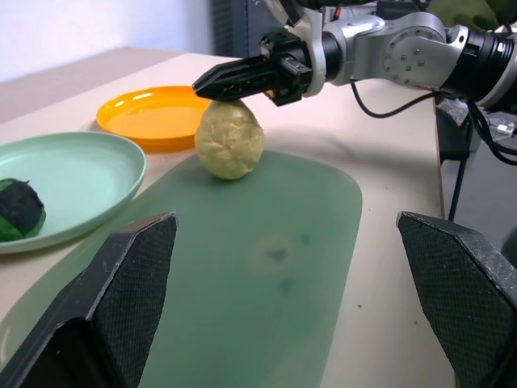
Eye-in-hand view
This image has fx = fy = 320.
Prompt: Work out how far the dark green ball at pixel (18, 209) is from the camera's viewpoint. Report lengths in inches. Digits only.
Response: 10

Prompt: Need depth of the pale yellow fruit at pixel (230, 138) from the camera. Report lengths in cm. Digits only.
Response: 31

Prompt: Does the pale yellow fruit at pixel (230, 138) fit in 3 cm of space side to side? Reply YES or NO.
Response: NO

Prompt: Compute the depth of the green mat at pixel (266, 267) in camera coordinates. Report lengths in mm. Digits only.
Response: 249

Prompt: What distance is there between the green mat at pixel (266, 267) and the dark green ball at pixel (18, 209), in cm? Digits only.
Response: 20

